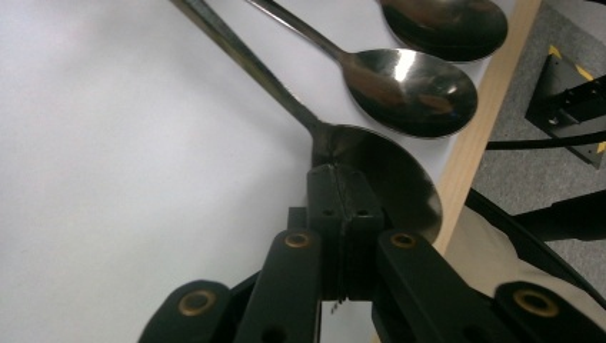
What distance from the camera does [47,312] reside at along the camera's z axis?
88mm

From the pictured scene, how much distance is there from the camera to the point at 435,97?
116 mm

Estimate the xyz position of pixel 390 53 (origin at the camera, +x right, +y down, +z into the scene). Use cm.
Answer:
(3.5, -4.8, 12.5)

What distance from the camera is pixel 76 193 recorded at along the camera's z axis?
0.095 meters

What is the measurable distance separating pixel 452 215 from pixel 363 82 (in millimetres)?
65

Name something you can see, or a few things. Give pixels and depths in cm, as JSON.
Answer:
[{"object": "counter", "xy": [107, 143], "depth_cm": 9.9}]

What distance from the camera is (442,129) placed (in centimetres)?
11.1

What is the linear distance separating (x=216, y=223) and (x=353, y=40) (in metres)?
0.092

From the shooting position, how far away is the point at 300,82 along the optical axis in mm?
121

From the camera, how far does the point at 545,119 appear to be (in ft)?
3.500

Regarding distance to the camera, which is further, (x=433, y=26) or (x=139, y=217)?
(x=433, y=26)

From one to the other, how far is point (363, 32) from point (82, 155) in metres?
0.115

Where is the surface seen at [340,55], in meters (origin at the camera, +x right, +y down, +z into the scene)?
(0.015, -0.047, 0.126)

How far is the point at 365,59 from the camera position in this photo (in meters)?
0.124

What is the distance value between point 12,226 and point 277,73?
0.316 feet

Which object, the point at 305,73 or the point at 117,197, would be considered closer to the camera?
the point at 117,197

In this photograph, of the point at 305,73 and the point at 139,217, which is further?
the point at 305,73

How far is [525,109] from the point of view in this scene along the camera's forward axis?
3.564 feet
